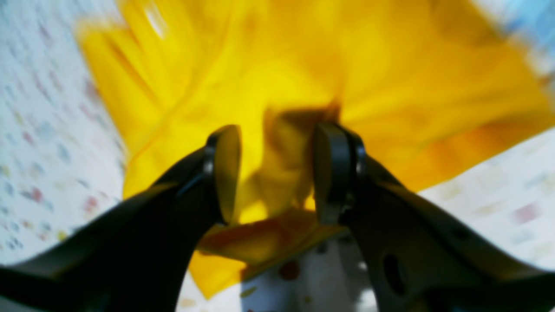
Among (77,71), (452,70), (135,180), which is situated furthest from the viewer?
(77,71)

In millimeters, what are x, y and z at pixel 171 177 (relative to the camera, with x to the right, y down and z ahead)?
(-39, 7, 83)

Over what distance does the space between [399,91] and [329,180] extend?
0.081 meters

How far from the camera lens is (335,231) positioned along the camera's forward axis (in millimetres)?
136

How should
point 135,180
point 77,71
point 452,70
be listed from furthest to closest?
1. point 77,71
2. point 135,180
3. point 452,70

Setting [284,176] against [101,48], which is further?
[101,48]

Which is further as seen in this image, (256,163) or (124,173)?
(124,173)

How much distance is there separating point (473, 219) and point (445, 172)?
2.8cm

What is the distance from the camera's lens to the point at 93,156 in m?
0.200

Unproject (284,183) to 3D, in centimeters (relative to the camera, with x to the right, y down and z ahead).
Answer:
(0.2, 1.6, 14.3)

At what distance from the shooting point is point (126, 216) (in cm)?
6.0

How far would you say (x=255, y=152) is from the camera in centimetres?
14.8

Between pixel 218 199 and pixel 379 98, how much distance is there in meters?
0.104

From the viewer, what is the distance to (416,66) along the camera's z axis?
13.1 centimetres

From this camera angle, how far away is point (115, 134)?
0.196 m

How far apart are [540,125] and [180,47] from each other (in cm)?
22.4

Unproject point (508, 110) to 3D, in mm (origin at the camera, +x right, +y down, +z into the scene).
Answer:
(113, -24, 116)

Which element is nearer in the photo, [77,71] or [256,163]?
[256,163]

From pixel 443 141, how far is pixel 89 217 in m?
0.263

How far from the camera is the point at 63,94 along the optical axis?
0.217 meters

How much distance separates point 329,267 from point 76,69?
0.275 metres

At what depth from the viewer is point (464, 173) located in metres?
0.122

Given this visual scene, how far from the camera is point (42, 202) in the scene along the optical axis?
0.692ft
